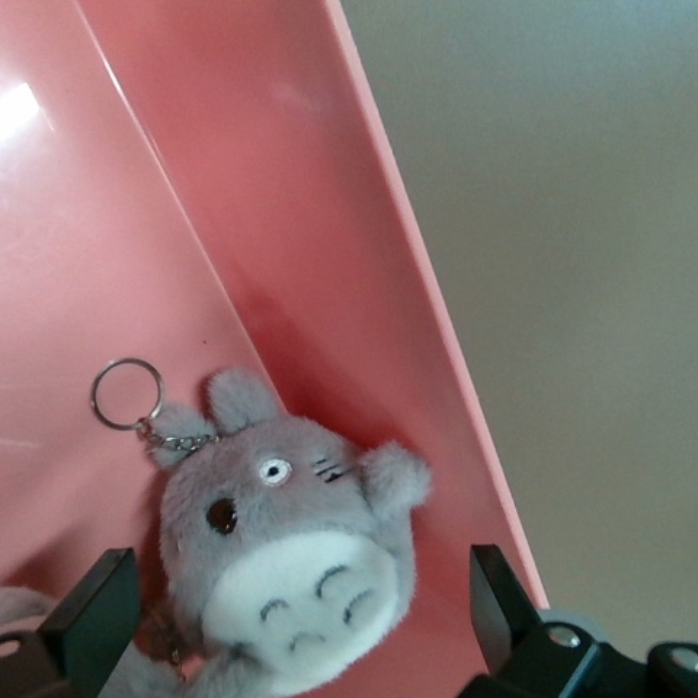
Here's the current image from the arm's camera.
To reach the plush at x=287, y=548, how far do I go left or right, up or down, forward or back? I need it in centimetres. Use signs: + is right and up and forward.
(-0.5, 0.2, 0.0)

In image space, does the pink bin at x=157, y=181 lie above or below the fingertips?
above

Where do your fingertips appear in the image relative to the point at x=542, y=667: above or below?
above

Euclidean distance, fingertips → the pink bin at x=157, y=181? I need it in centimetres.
12.9

